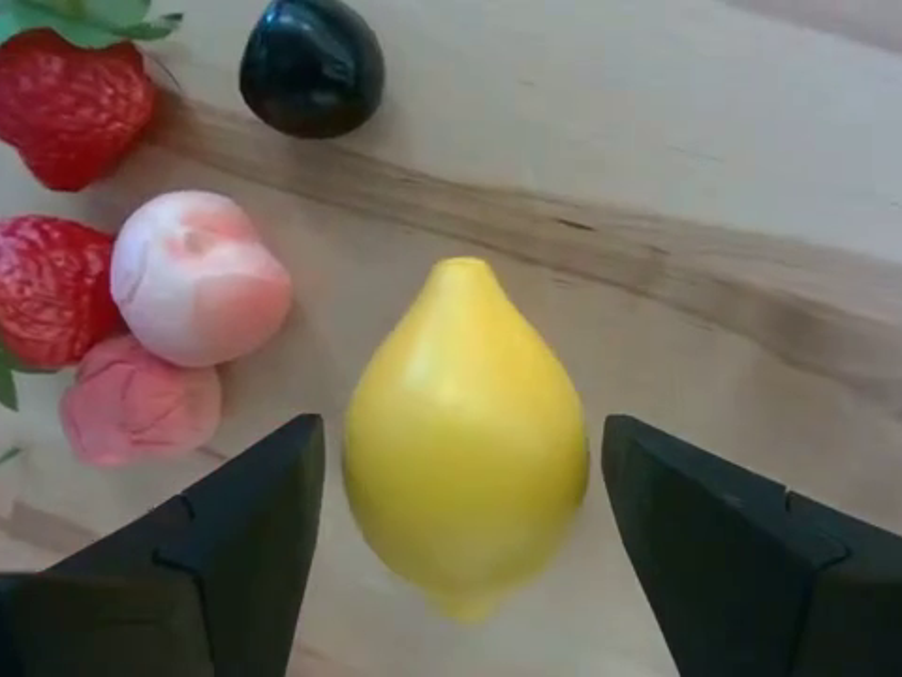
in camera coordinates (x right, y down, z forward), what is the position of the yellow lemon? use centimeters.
(0.6, 1.5, 9.6)

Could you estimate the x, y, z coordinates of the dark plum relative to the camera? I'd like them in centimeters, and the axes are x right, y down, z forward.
(-1.9, -4.8, 10.5)

